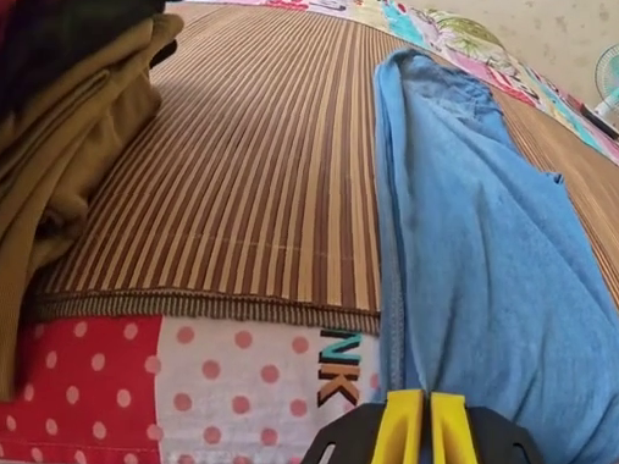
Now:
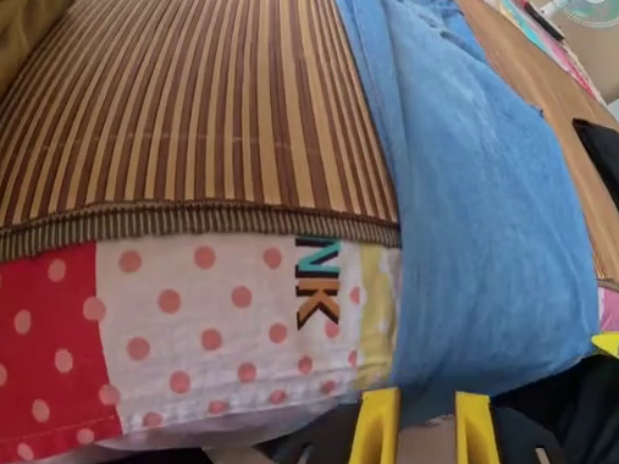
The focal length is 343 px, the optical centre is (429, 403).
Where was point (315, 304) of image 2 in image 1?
[336, 387]
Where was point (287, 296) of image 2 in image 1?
[310, 377]
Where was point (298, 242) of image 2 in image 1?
[323, 333]
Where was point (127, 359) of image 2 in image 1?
[173, 408]
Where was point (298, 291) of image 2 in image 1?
[320, 374]
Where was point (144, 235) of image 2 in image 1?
[198, 316]
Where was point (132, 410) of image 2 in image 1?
[171, 449]
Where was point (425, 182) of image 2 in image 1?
[447, 283]
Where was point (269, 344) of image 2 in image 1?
[290, 416]
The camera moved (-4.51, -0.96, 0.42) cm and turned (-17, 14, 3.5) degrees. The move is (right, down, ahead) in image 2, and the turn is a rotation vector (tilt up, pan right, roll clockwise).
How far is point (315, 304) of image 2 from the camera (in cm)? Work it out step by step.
In image 1: (336, 387)
Lens distortion: too large to triangulate
Estimated depth: about 16.1 cm
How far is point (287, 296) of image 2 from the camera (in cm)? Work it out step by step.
In image 1: (310, 377)
Lens distortion: too large to triangulate
Estimated depth: about 14.9 cm
